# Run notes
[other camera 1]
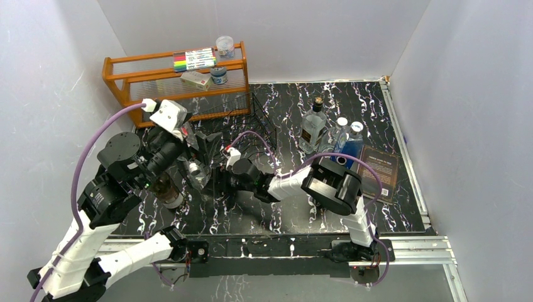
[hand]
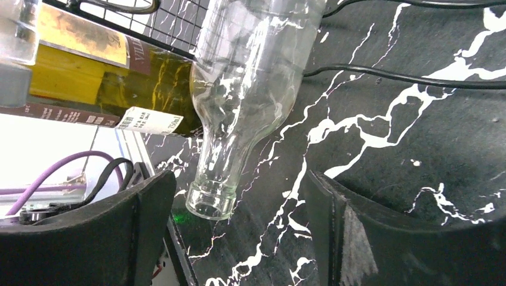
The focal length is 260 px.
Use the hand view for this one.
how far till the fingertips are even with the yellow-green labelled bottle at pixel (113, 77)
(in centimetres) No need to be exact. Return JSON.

{"estimate_cm": 7}

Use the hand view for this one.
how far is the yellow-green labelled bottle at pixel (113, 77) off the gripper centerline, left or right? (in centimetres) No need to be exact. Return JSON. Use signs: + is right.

{"right_cm": -9}

